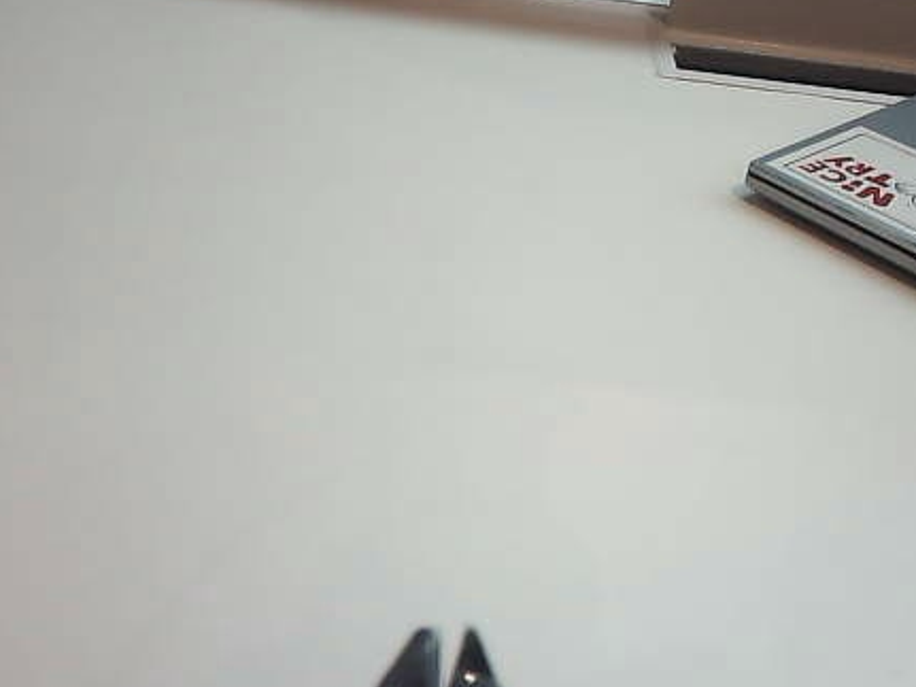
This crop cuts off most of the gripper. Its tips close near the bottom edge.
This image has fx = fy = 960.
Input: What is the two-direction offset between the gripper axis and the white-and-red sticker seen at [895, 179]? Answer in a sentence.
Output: Aligning the claw with the white-and-red sticker seen at [895, 179] in the gripper's frame takes 0.184 m to the right and 0.112 m down.
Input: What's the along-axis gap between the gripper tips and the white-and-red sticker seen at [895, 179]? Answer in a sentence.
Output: The white-and-red sticker seen at [895, 179] lies ahead of the gripper tips, along the gripper axis, by 0.388 m.
